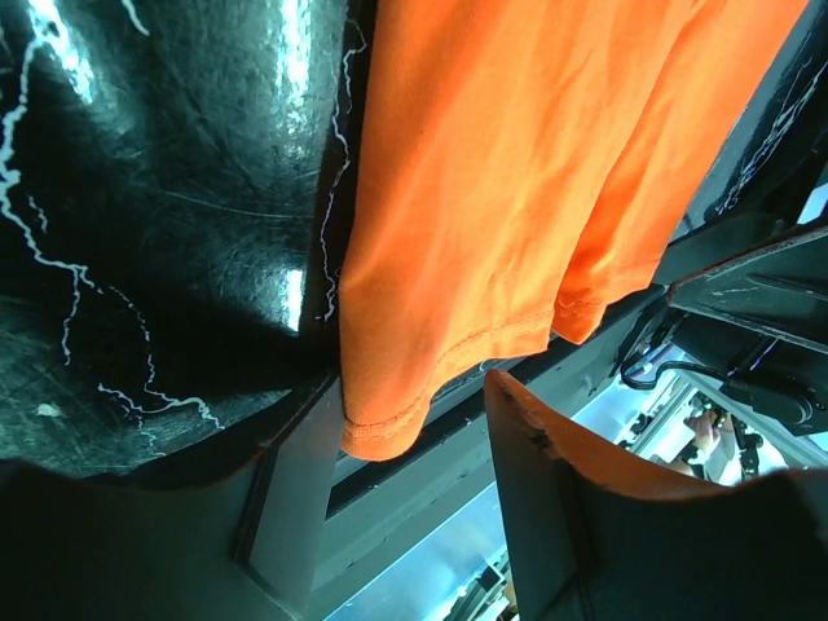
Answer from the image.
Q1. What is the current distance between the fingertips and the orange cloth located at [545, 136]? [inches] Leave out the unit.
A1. 3.1

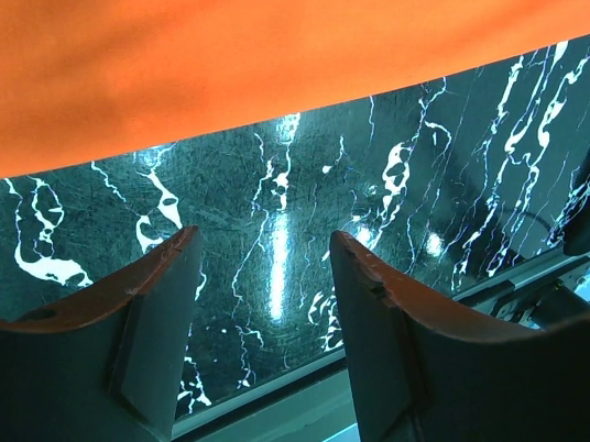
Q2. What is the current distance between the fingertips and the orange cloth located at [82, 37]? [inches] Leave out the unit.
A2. 3.9

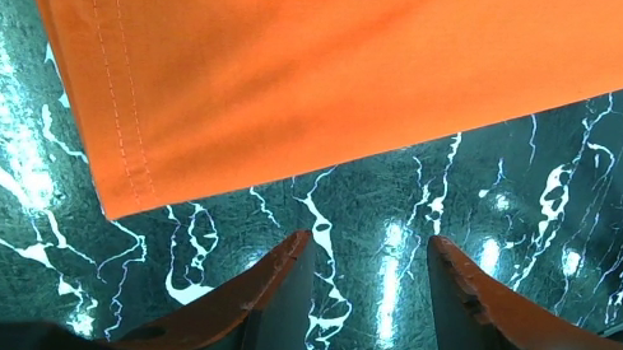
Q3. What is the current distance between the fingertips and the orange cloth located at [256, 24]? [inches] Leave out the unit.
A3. 3.4

